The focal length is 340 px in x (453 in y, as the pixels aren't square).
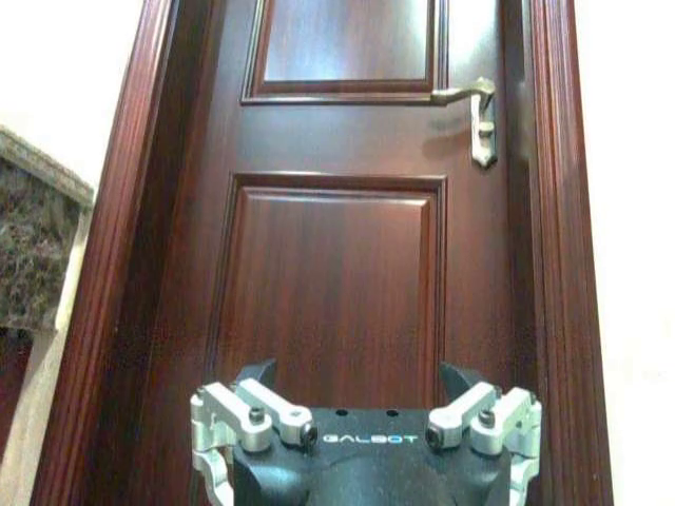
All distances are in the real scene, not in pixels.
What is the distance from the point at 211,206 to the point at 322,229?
24.5 cm

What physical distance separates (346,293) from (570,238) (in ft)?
1.206

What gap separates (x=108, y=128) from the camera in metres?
0.662

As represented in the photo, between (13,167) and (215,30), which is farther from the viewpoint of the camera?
(215,30)

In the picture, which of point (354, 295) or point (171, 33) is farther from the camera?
point (171, 33)

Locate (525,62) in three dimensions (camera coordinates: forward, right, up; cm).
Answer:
(60.6, 32.4, 25.9)

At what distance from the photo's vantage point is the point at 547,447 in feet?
1.491

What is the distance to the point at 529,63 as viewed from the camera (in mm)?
599

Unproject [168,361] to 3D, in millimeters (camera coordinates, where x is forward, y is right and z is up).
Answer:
(660, -342, -153)

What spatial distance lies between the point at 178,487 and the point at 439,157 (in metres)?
0.677

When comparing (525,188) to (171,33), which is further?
(171,33)

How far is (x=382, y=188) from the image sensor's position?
68.6 cm

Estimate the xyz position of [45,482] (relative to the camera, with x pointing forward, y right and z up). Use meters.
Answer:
(0.522, -0.460, -0.262)

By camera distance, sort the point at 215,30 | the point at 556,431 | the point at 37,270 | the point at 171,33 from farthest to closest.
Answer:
1. the point at 215,30
2. the point at 171,33
3. the point at 37,270
4. the point at 556,431

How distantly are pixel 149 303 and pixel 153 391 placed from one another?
12.8 centimetres

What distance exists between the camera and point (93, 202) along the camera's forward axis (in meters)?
0.620

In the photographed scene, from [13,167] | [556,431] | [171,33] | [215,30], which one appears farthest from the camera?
[215,30]

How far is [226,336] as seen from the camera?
2.162 ft

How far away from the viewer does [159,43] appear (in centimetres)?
69.0

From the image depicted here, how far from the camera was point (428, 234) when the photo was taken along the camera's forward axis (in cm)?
65.3

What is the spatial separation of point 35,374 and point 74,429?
11.7 centimetres

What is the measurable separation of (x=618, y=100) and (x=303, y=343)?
62.0 cm

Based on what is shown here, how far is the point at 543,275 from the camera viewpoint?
1.663 ft
